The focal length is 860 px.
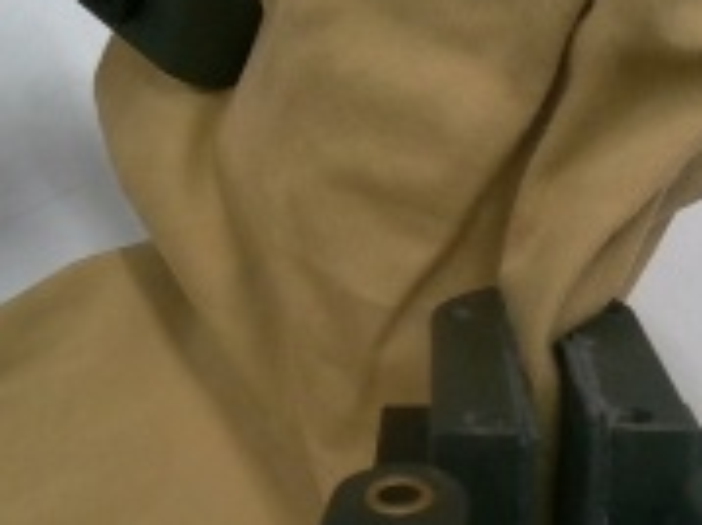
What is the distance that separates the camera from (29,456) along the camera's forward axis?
0.676 feet

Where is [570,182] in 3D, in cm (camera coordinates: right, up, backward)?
(2.4, 0.9, -9.0)

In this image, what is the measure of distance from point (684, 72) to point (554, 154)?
0.016 m

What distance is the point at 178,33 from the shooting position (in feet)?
0.507

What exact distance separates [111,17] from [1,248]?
0.434 feet

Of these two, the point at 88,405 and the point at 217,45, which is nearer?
the point at 217,45

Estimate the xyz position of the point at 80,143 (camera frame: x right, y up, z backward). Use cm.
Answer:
(-8.8, 3.9, -29.5)

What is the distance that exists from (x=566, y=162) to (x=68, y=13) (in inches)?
11.85

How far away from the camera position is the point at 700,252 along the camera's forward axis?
0.213 meters

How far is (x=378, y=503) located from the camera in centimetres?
6.9

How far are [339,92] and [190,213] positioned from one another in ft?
0.215

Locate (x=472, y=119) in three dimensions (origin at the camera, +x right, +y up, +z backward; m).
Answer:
(0.014, 0.016, -0.093)

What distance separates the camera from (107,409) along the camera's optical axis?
0.689ft

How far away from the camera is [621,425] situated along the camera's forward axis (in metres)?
0.073

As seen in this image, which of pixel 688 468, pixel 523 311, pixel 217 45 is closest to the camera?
pixel 688 468

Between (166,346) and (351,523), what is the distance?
157 millimetres

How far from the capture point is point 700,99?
0.083m

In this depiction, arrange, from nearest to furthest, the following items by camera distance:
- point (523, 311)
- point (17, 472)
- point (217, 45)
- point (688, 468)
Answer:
point (688, 468)
point (523, 311)
point (217, 45)
point (17, 472)

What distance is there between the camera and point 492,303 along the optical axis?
0.097 m

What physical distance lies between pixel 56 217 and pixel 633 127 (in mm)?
221

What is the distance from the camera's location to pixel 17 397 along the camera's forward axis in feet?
0.706

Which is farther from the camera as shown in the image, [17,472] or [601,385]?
[17,472]

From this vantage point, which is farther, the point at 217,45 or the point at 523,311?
the point at 217,45
